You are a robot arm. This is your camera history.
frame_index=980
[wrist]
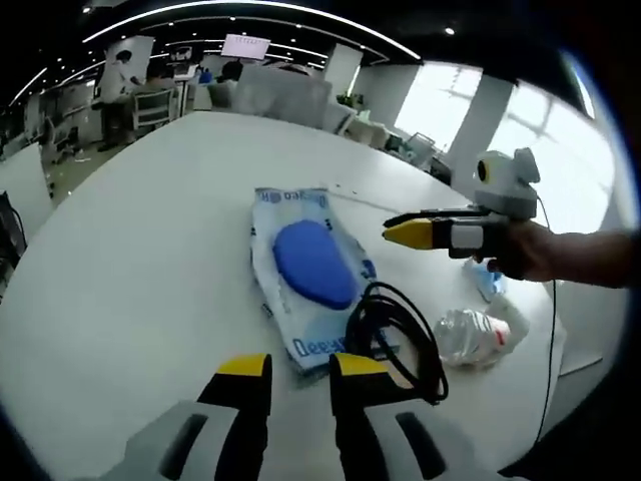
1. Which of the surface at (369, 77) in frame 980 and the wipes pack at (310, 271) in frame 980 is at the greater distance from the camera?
The surface at (369, 77) in frame 980
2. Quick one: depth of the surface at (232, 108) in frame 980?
80.9 cm
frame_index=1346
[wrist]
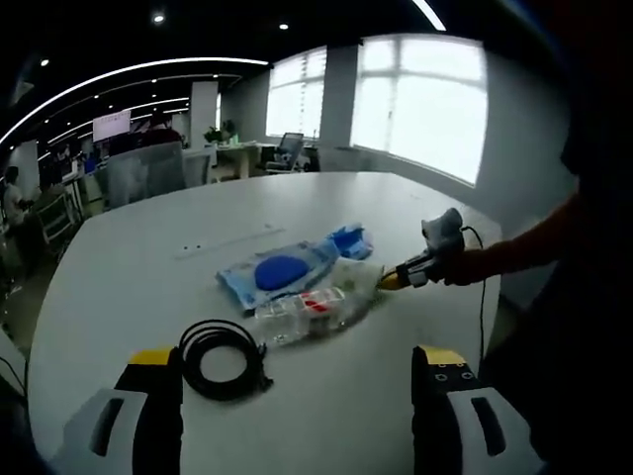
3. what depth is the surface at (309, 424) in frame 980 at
11.3 cm
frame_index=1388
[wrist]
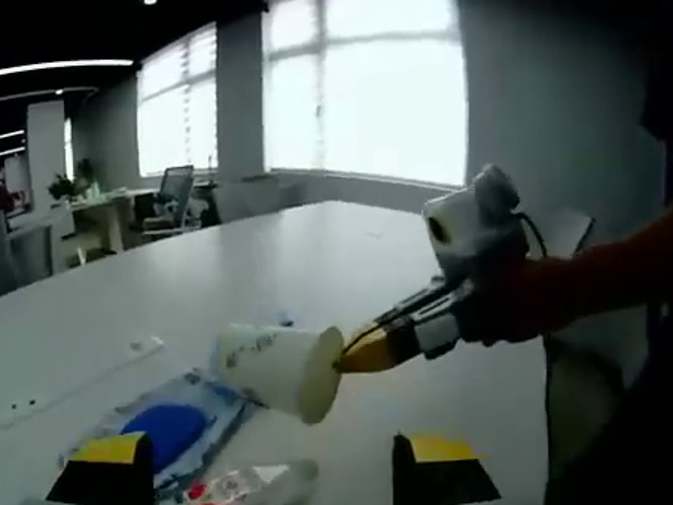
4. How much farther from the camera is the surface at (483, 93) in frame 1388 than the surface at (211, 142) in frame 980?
125.9 cm
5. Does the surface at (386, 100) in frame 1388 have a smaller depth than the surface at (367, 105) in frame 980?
Yes
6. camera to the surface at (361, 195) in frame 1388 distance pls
226.5 cm
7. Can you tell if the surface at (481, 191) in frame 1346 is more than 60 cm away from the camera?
Yes
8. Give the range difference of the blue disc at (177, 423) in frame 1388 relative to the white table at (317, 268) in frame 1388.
-47.2 cm
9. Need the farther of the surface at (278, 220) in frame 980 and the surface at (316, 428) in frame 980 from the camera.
The surface at (278, 220) in frame 980
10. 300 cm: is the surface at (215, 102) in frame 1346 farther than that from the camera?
Yes
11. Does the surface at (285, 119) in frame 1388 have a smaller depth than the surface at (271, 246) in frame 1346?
No
